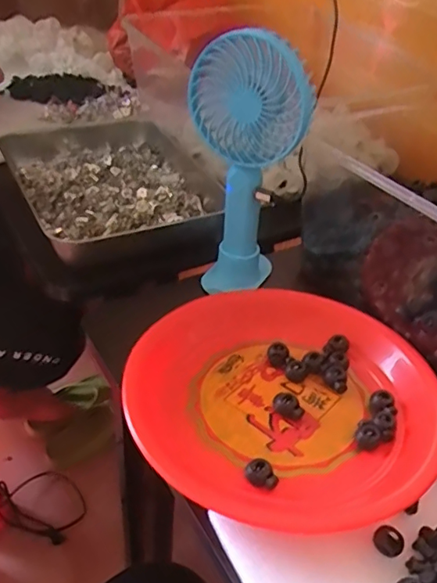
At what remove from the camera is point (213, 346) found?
1.500 feet

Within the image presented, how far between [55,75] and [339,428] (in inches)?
29.67

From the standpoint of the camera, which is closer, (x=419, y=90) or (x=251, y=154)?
(x=251, y=154)

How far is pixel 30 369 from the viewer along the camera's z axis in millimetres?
808

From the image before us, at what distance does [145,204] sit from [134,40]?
11.92 inches

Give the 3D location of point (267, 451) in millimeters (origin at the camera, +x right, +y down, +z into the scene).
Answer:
(34, 110, 372)

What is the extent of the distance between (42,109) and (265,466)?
617mm

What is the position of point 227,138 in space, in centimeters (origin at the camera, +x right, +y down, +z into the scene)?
(0.8, -12.9, 46.3)

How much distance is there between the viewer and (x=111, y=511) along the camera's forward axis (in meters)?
1.097

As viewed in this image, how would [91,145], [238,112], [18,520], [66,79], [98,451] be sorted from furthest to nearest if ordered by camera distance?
[98,451] > [18,520] > [66,79] > [91,145] > [238,112]

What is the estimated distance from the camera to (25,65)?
0.883 meters

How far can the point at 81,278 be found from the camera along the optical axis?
525mm

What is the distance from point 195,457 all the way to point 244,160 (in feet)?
0.830

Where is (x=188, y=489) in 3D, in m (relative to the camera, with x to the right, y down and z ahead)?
(-0.018, 0.122, 0.331)

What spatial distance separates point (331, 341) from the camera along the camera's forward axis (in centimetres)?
45.7

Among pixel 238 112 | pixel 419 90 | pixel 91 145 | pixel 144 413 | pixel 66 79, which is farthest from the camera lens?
pixel 66 79

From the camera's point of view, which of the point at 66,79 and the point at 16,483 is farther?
the point at 16,483

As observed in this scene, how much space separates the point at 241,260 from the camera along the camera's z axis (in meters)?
0.524

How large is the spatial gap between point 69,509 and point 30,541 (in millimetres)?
93

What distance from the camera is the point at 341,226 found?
556mm

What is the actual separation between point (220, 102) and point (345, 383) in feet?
0.816

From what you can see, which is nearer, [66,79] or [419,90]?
[419,90]

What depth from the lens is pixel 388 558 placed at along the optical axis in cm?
31.7
